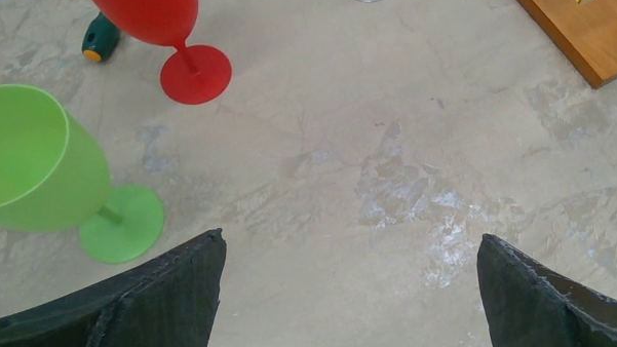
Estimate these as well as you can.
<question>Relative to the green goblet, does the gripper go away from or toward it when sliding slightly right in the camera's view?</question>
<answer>away from</answer>
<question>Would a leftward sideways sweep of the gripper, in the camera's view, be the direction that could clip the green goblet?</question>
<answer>yes</answer>
